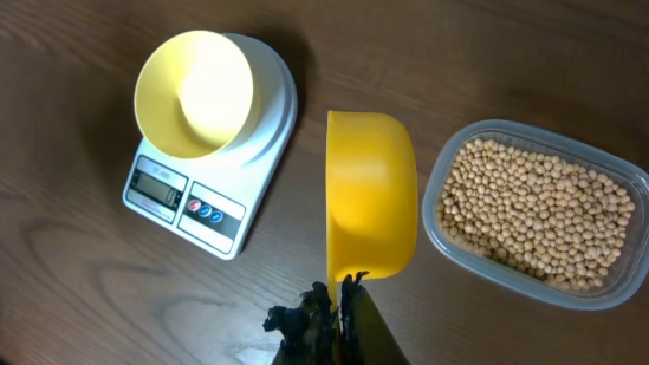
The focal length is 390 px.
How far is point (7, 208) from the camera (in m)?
0.480
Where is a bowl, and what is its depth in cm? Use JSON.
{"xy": [532, 139], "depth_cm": 29.7}
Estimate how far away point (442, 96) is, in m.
0.378
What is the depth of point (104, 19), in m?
0.472
